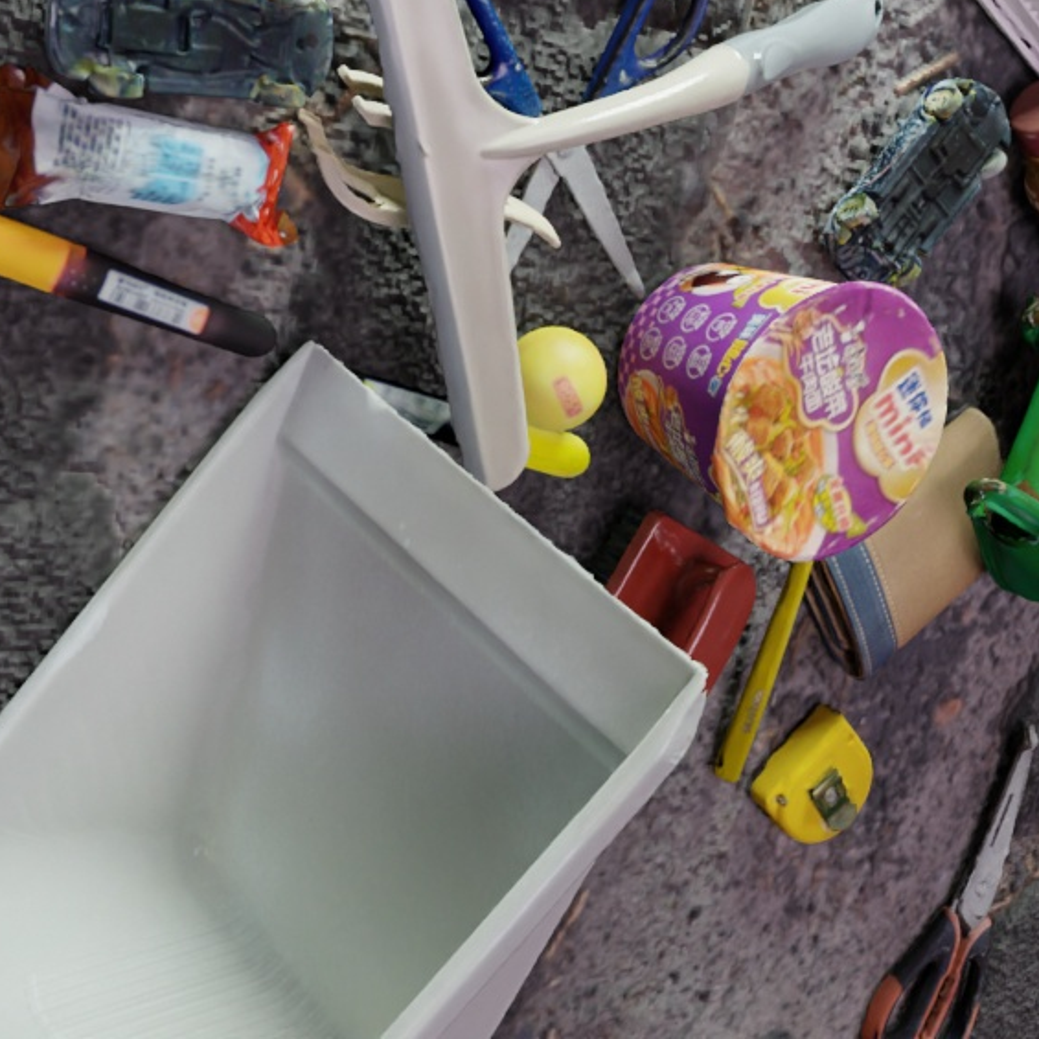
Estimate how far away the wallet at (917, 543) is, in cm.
80.1
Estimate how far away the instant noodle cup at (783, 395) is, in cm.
67.6
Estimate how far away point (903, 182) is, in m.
0.72
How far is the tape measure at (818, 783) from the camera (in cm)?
81.1
